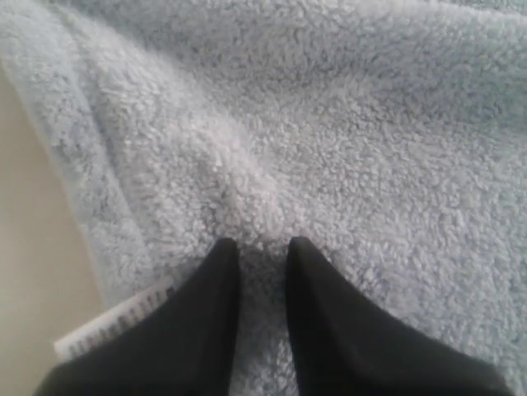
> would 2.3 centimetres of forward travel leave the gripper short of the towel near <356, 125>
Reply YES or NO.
YES
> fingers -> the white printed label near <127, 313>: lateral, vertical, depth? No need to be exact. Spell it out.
Four centimetres left, one centimetre down, zero centimetres back
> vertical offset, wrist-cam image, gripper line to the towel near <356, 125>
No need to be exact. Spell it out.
Four centimetres up
